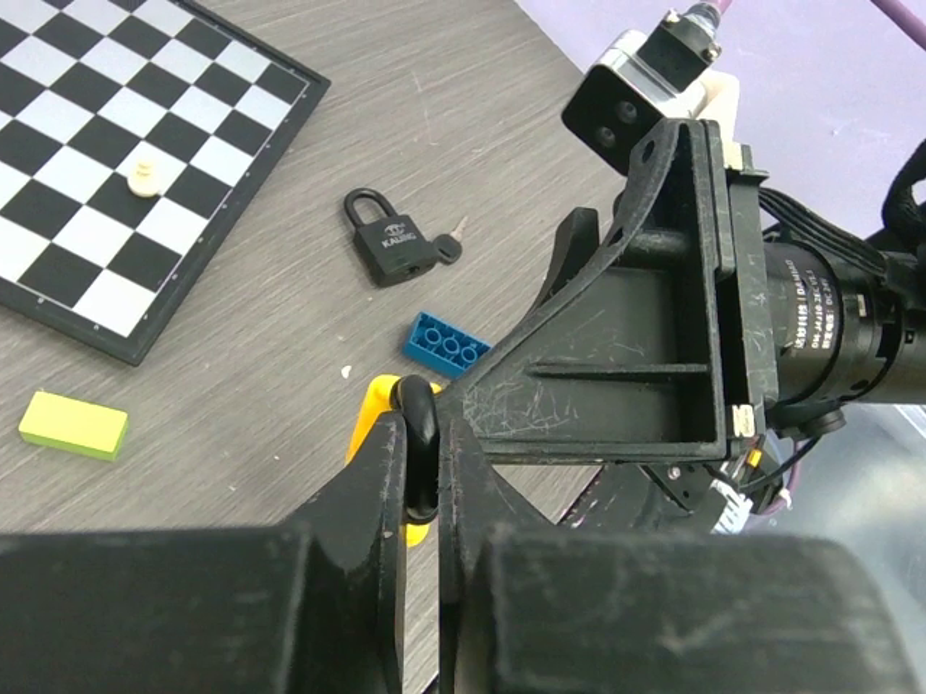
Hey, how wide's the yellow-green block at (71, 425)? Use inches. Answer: ~1.1 in
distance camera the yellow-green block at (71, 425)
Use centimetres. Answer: ~35.0 cm
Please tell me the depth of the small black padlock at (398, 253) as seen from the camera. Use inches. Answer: ~19.5 in
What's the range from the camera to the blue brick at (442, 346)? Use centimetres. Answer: ~48.1 cm
